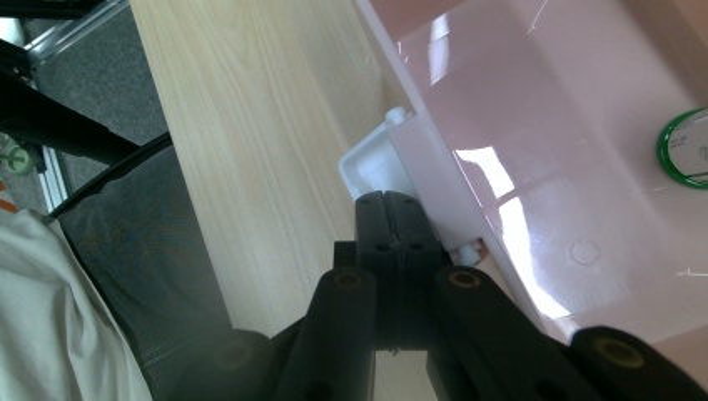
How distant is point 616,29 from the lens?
191 mm

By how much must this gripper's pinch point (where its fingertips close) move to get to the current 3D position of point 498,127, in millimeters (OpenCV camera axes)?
(72, -47, 89)

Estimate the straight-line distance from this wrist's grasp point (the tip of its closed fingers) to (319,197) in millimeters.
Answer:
119

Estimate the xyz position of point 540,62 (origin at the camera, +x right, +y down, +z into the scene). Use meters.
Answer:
(0.103, -0.076, 0.199)

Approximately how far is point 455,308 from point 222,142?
220 mm

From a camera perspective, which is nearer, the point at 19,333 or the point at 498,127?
the point at 498,127

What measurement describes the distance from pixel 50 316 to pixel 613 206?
412 millimetres

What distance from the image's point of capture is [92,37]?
112.2 cm

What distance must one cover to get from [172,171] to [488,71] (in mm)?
288

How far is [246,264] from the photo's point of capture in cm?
23.7

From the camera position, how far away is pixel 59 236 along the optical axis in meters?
0.35

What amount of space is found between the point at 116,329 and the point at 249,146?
22.4cm

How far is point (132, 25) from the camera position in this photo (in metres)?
1.08

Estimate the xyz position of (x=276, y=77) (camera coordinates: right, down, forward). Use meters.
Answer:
(-0.051, -0.081, 0.240)

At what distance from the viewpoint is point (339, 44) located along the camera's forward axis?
232 millimetres

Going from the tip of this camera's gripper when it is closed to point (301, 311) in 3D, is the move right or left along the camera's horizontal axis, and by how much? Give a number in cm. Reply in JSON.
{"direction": "left", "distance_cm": 4.1}

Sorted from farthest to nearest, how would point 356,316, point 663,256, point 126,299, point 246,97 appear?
point 126,299, point 246,97, point 663,256, point 356,316

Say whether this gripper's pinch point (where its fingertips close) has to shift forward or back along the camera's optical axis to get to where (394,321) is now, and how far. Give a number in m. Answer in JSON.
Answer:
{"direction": "back", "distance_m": 0.027}

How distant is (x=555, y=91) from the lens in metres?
0.20

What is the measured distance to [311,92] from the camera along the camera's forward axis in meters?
0.23

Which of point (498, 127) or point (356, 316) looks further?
point (498, 127)

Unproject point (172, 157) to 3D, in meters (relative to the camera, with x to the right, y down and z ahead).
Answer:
(-0.177, -0.041, 0.354)

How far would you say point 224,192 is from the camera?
245mm

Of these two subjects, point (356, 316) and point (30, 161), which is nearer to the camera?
point (356, 316)

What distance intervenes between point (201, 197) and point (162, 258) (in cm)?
12.7

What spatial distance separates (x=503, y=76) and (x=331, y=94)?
0.10 metres

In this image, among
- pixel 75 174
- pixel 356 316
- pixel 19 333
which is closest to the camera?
pixel 356 316
